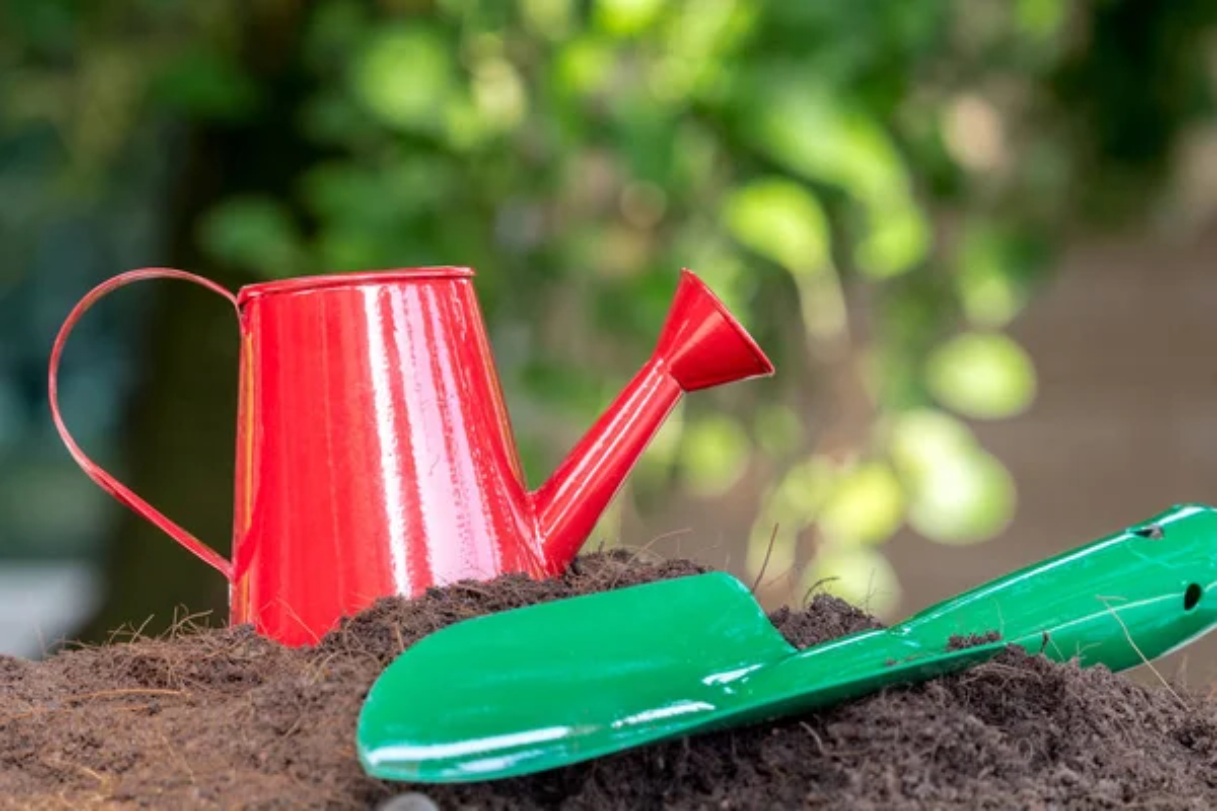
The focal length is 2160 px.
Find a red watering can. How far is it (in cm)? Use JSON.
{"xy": [402, 438], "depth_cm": 49.5}
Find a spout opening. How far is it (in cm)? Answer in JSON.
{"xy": [706, 339], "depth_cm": 51.2}
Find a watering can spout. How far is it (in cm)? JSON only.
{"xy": [643, 412], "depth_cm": 52.6}
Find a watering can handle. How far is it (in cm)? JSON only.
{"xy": [90, 463], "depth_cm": 53.0}
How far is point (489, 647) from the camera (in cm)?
42.8
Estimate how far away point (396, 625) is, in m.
0.455
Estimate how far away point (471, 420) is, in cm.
50.6
